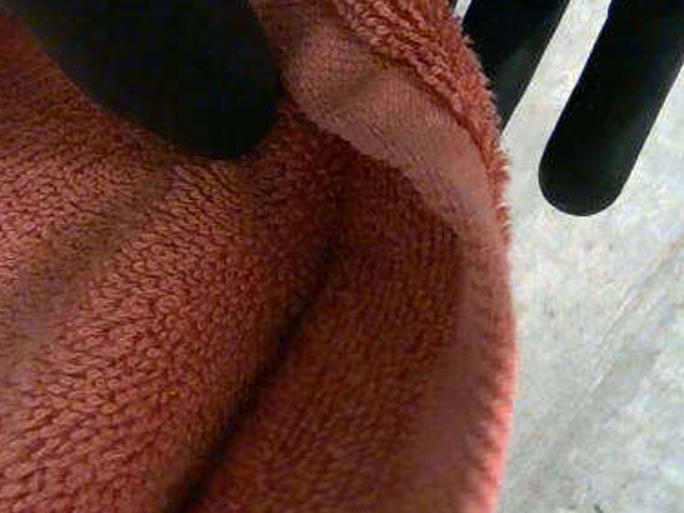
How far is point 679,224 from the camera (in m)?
0.72

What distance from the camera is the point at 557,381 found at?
0.72 meters

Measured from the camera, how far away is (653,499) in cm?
64.7

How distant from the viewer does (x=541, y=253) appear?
0.77m

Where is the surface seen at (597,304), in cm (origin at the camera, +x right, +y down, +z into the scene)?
(26.0, 4.8, 72.8)

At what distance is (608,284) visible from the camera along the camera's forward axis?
2.395 ft

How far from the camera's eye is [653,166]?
757 millimetres

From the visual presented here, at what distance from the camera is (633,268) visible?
72.6 cm

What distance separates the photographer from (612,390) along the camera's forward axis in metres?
0.69

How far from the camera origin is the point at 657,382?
679 mm
